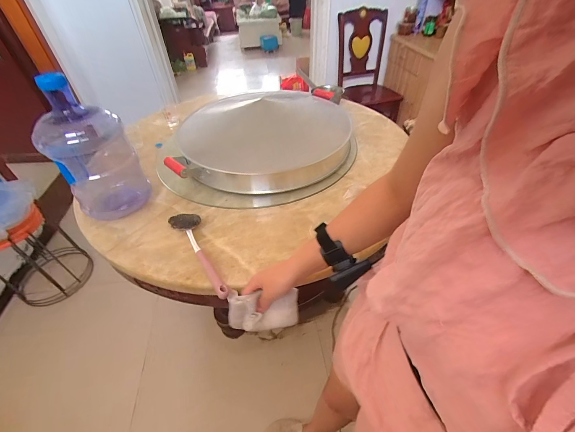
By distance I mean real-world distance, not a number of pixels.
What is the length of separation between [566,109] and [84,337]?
183.5cm

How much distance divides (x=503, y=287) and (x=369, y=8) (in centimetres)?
265.9

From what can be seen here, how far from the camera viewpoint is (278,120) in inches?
41.63

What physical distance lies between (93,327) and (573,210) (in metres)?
1.808

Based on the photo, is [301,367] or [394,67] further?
[394,67]

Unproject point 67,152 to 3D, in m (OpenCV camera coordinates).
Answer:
(-0.535, -0.154, 0.669)

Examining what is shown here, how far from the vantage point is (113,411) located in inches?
44.66

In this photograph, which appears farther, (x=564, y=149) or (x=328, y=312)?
(x=328, y=312)

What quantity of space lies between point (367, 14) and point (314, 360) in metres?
2.485

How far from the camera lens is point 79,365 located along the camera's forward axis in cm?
130.4

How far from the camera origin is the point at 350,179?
3.081ft

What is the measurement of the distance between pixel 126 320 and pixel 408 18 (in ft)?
9.467

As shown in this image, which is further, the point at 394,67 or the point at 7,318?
the point at 394,67

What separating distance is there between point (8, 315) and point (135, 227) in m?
1.182

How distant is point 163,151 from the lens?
1118 millimetres

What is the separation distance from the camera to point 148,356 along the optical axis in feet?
4.122

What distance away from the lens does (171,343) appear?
1.277 meters

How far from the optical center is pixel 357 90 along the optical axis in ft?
7.797

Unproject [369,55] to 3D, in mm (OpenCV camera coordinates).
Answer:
(694, -1365, 2341)

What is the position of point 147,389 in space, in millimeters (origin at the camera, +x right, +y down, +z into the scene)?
(-590, 734, 1165)

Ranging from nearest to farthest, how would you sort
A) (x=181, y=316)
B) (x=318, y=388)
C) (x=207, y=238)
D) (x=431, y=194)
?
(x=431, y=194), (x=207, y=238), (x=318, y=388), (x=181, y=316)

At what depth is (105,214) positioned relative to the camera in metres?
0.802

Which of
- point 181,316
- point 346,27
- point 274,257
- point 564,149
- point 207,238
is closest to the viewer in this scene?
point 564,149
